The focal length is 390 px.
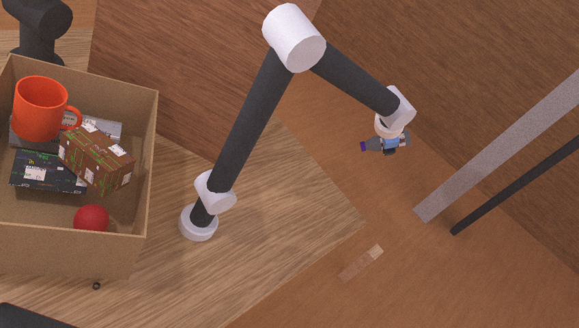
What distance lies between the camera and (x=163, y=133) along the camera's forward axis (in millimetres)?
1074

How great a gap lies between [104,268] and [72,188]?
0.18 meters

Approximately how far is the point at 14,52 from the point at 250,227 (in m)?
0.74

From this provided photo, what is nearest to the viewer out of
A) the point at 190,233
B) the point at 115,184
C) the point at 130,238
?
the point at 130,238

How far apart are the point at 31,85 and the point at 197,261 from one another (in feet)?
1.63

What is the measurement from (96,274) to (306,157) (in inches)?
29.07

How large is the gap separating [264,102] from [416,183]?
7.310ft

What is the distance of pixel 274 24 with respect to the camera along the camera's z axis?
22.38 inches

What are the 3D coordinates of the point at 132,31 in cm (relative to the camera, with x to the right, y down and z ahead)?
(-35.7, -30.1, 89.6)

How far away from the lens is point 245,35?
2.768 ft

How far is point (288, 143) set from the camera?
1.31 meters

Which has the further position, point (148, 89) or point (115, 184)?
point (148, 89)

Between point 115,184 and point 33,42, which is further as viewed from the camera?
point 33,42

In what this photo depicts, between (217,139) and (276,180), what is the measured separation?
230 millimetres

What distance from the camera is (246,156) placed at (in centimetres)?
75.0

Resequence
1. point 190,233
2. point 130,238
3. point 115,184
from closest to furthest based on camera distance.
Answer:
1. point 130,238
2. point 115,184
3. point 190,233

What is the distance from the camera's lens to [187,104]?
0.99 meters

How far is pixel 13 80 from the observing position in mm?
856

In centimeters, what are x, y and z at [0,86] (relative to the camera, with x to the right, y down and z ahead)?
(-57.3, -15.3, 77.9)

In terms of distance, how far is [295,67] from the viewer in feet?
1.92

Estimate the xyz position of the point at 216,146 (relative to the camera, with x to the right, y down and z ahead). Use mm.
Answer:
(-198, -47, 1063)

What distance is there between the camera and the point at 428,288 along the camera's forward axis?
2.08 metres

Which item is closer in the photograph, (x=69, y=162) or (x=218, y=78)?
(x=69, y=162)
